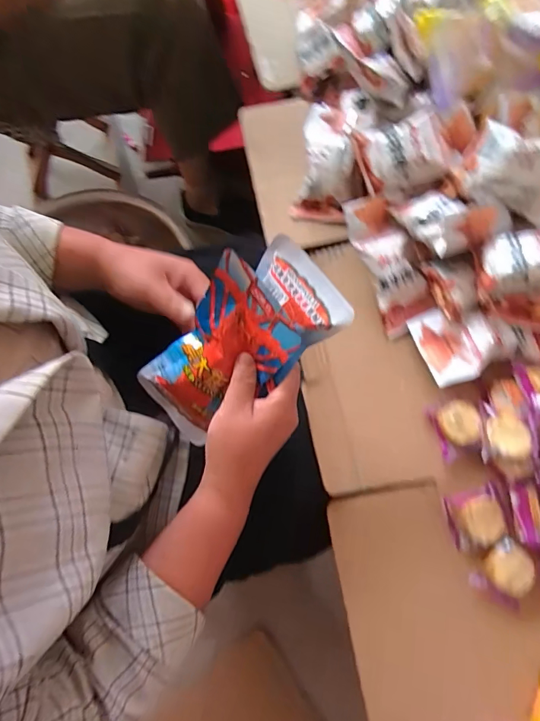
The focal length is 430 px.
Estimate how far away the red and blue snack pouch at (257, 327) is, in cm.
39.4
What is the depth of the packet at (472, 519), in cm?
42.3
